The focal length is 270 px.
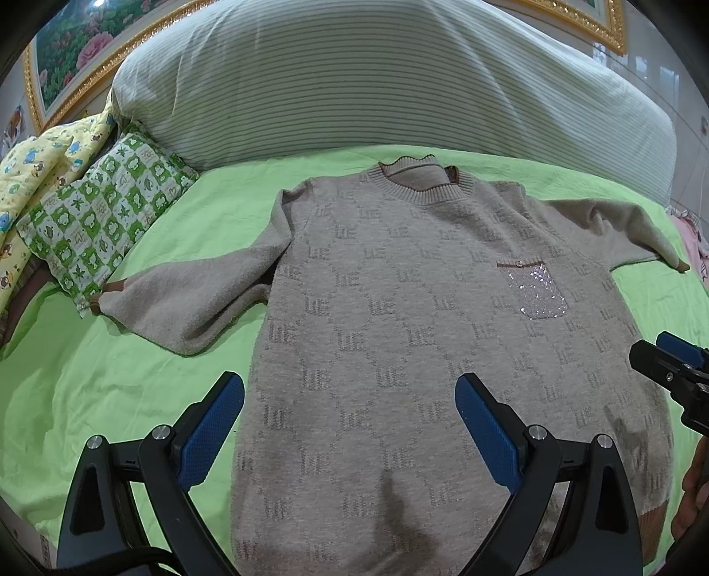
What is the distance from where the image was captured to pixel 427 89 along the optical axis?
33.3cm

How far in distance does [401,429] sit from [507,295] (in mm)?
195

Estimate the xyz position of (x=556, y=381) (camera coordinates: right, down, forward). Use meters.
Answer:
(0.227, 0.093, 0.225)

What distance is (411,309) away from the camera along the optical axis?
28.3 cm

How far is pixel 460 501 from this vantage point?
6.57 inches

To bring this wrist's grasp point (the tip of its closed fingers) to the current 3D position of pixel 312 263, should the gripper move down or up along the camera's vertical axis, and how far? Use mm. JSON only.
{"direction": "up", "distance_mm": 73}

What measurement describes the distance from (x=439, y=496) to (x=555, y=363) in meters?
0.191

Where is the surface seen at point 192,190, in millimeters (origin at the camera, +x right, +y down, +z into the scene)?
(-307, -205, 442)

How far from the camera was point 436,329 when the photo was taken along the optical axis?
10.61 inches

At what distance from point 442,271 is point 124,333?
438mm

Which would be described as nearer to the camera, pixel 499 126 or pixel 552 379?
pixel 552 379

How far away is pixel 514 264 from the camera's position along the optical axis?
0.303 m

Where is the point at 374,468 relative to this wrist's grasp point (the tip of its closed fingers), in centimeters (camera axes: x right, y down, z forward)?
(2.1, 10.5, 6.0)

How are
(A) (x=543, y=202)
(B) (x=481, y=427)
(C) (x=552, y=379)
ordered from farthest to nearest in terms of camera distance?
(A) (x=543, y=202) > (C) (x=552, y=379) > (B) (x=481, y=427)

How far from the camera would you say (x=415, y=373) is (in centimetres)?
24.6

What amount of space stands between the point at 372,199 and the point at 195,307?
277 millimetres

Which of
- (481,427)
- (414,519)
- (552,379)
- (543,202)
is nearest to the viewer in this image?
(481,427)

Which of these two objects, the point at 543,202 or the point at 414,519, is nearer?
the point at 414,519

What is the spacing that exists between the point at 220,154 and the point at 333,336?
425 mm

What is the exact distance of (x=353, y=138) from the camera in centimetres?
43.7

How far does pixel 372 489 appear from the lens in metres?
0.178

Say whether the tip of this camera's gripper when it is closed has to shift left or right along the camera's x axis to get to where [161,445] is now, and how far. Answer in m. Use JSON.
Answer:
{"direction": "left", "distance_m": 0.056}

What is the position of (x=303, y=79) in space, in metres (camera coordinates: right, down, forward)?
(-0.079, -0.371, 0.357)

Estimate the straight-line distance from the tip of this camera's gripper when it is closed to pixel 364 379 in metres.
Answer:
0.126

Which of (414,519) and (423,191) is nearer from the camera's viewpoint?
(414,519)

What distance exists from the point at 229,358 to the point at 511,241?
38.3 cm

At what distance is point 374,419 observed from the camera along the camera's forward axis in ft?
0.726
